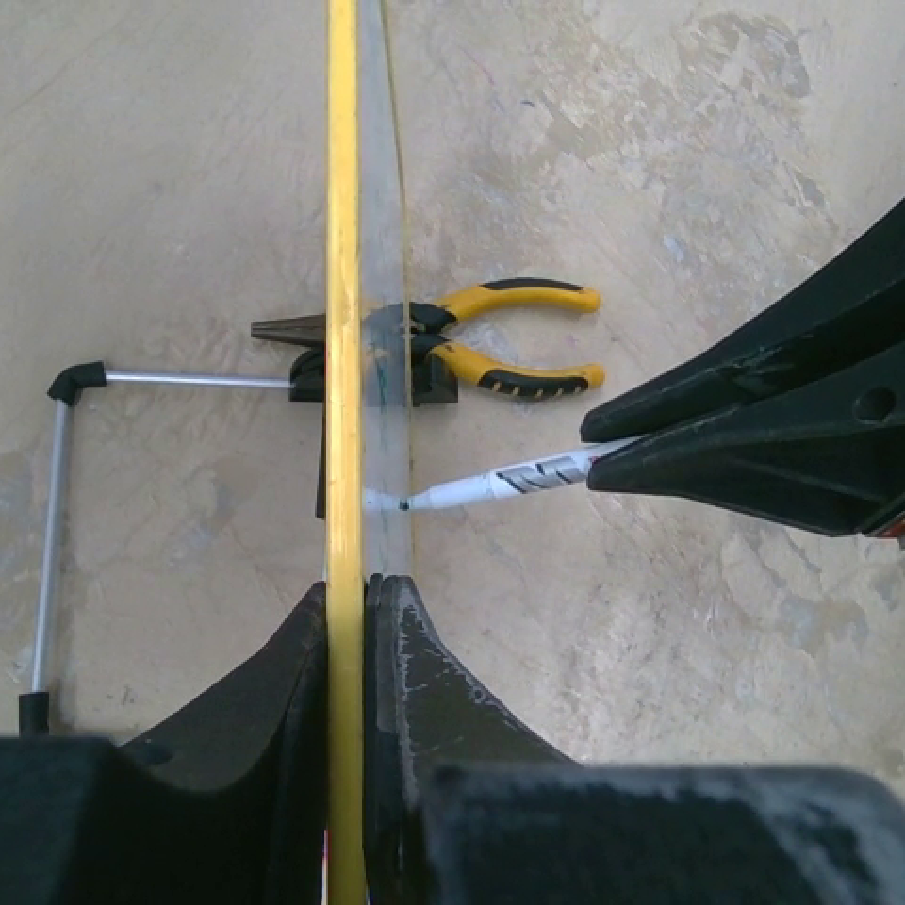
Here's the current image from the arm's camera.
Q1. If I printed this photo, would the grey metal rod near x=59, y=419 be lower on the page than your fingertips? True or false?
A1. False.

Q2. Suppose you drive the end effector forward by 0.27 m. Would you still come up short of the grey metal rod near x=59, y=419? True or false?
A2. False

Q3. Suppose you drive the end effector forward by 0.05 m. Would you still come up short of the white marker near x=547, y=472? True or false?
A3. True

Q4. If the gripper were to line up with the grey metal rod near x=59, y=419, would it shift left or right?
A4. Left, no doubt.

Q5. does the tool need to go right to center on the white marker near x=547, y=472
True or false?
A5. True

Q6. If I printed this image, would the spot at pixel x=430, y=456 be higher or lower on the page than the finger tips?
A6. In the image, the spot at pixel x=430, y=456 appears higher than the finger tips.

